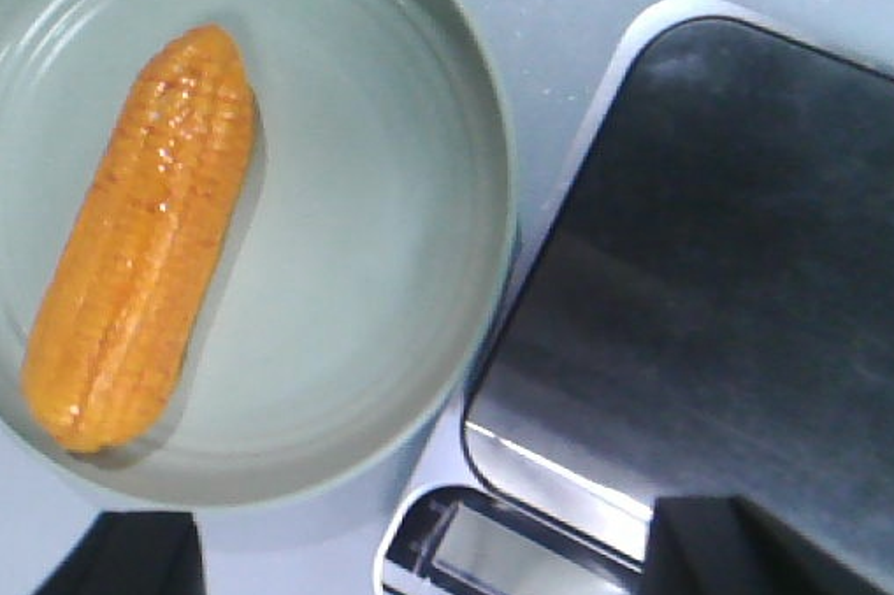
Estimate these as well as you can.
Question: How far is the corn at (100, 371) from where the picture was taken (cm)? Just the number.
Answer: 25.5

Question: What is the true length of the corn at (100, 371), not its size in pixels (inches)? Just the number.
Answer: 5.2

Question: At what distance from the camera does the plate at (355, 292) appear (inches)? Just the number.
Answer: 10.9

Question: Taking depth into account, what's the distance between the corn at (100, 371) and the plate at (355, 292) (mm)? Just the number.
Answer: 81

